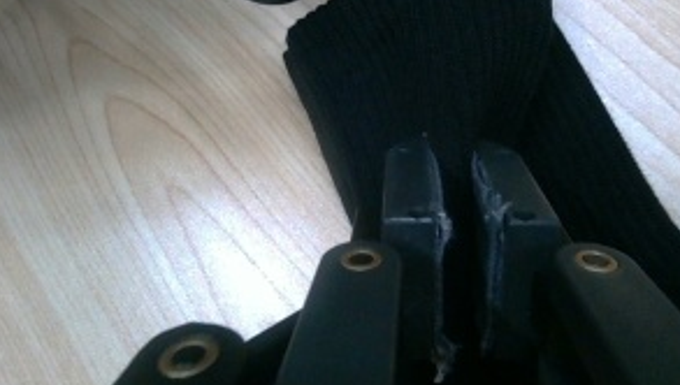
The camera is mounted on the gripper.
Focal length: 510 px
Say the depth of the black sock located at (465, 31).
approx. 11.1 centimeters
How far away does point (674, 142) sit from the point where this was shot?
approx. 12.0 centimeters
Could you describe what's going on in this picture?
A dark gripper reaches in from the bottom of the view, with its two fingers close together over a piece of black ribbed fabric. The fabric lies on a surface with a pale wood grain. The picture is a little blurry, and light reflects off part of the surface.
From where the camera stands, is point (627, 40) or point (530, 291) closer?
point (530, 291)
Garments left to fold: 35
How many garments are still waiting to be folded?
35 garments
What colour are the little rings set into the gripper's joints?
They are a brassy gold colour.
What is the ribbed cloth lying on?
It is lying on a surface with a wood grain.
